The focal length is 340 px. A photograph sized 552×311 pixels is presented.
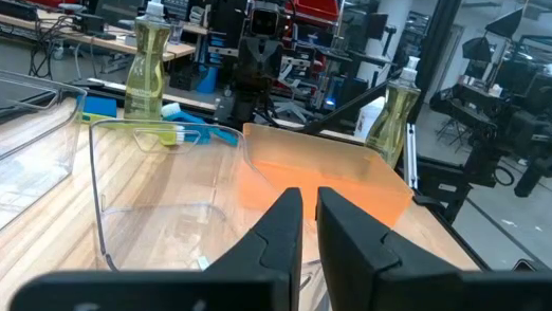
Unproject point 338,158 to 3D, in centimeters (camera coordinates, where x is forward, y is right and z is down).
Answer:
(66.2, 12.2, 0.5)

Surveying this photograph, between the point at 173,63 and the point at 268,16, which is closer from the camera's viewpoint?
the point at 268,16

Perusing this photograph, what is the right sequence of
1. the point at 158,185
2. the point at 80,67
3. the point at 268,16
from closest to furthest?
the point at 158,185, the point at 268,16, the point at 80,67

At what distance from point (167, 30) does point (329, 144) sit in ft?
1.193

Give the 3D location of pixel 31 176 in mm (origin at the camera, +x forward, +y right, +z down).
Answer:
(398, -284, 24)

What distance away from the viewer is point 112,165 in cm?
49.3

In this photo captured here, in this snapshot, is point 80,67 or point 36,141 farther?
point 80,67

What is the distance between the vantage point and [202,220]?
42.3 cm

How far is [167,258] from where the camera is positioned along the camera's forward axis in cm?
35.0

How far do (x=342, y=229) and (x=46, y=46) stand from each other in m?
2.308

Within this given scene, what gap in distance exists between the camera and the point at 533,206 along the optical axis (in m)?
3.454

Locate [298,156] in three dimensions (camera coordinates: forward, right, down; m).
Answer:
(0.654, 0.043, 0.001)

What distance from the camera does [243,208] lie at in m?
0.473

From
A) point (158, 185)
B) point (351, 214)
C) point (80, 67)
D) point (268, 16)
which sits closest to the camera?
point (351, 214)

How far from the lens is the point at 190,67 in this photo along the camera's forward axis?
223.4 centimetres

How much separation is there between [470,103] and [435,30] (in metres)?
0.289

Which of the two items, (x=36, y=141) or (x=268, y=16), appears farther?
(x=268, y=16)

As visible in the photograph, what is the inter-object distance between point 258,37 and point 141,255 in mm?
388

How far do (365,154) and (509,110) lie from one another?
1.286 feet

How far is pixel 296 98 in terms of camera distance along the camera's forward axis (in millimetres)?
4220

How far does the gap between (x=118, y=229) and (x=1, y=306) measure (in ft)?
0.401

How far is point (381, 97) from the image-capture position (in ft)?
2.407

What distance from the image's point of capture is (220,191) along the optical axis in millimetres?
497
